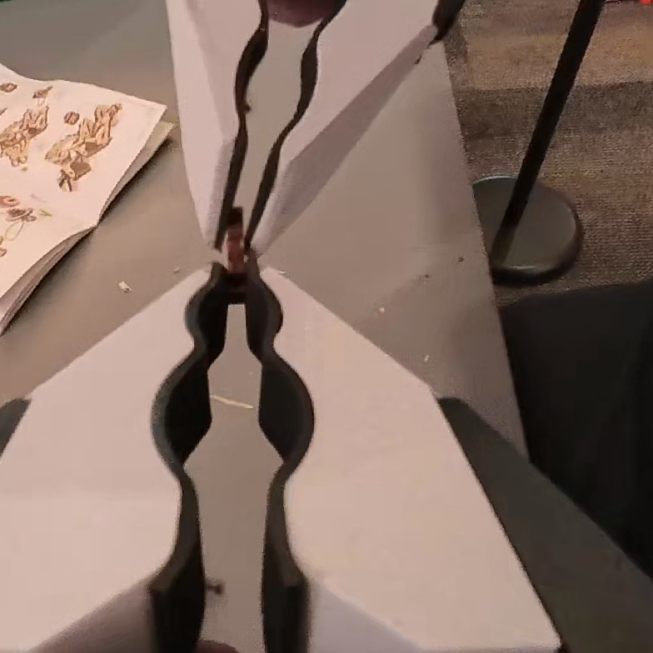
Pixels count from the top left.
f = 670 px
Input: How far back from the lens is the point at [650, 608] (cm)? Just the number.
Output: 7.2
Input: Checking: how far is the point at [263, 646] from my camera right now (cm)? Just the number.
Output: 26.3
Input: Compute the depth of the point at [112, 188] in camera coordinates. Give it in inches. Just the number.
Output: 15.1
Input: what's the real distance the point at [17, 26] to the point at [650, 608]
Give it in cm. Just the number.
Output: 56.2
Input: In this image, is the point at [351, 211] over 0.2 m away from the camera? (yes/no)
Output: yes
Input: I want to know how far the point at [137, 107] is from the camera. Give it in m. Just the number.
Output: 0.407
